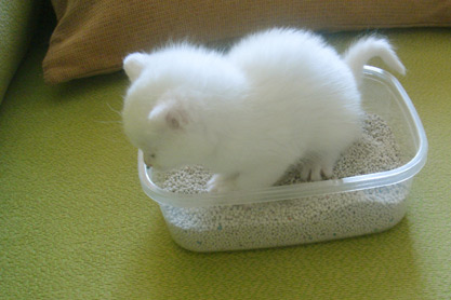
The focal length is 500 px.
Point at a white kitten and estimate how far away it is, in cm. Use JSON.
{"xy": [250, 105], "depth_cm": 31.9}
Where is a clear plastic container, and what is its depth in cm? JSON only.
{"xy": [305, 199], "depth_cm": 35.3}
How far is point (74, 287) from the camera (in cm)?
34.9
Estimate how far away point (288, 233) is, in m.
0.35
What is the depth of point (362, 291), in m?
0.33
